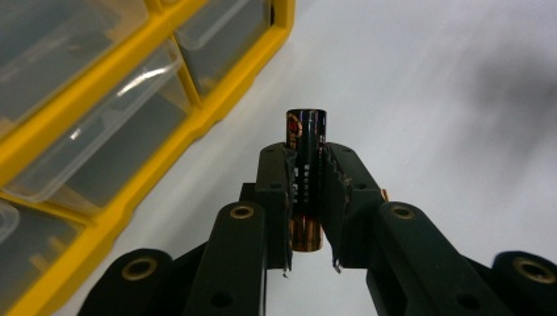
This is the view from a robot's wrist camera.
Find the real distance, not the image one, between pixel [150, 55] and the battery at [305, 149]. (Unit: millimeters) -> I get 126mm.
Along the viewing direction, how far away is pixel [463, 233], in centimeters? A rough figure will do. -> Approximately 23cm.
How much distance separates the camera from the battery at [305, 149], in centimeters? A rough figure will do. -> That's 9cm.
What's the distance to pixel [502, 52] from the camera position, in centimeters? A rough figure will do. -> 31cm or so.
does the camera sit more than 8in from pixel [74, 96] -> Nope
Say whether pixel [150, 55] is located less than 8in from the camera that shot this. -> Yep
